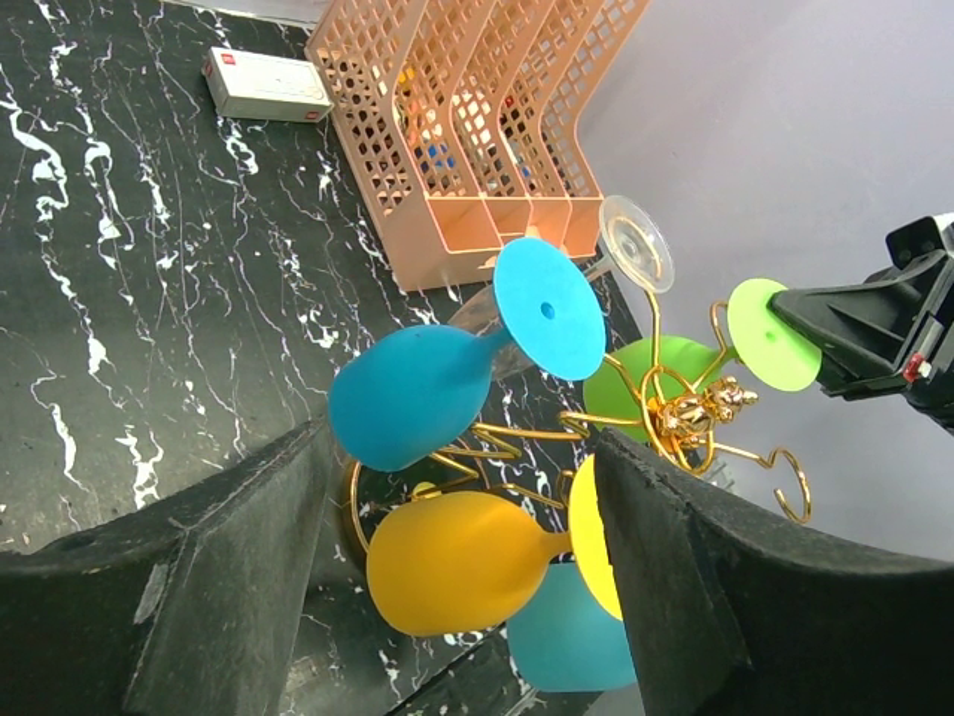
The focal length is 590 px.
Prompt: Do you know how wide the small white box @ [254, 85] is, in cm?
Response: 6.4

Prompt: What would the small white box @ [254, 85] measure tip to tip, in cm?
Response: 11.9

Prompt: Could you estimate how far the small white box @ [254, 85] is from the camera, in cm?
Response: 56.8

